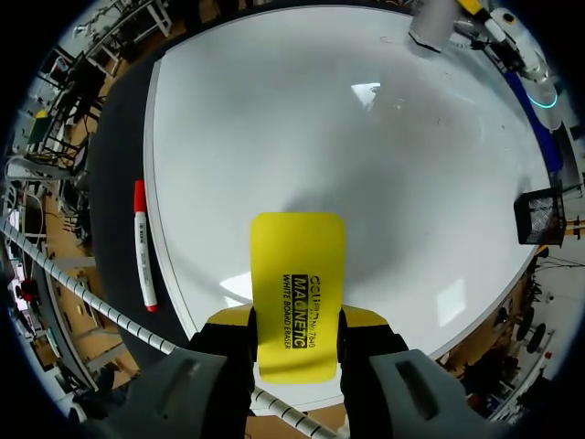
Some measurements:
What's the depth to the spot at (258, 246)? Answer in a sentence.
In camera coordinates, the spot at (258, 246) has a depth of 8.9 centimetres.
distance camera the spot at (331, 168)
Tell me briefly.
The spot at (331, 168) sits 15.9 centimetres from the camera.
Tell me the distance from the camera to the spot at (311, 230). Answer in a sentence.
The spot at (311, 230) appears at a camera distance of 9.0 centimetres.
How far back from the lens is the spot at (428, 134)? Answer in a sentence.
From the viewpoint of this photo, the spot at (428, 134) is 16.0 centimetres away.
Straight-line distance, the spot at (355, 192) to the spot at (331, 168)? Answer in a sentence.
The distance from the spot at (355, 192) to the spot at (331, 168) is 2.9 centimetres.
depth from camera for the spot at (311, 164)
Answer in a sentence.
The estimated depth of the spot at (311, 164) from the camera is 16.0 centimetres.
Range to the spot at (355, 192)? Answer in a sentence.
From the lens, the spot at (355, 192) is about 15.8 centimetres away.
Give me the depth of the spot at (142, 187). Answer in a sentence.
Looking through the camera, the spot at (142, 187) is about 16.2 centimetres away.
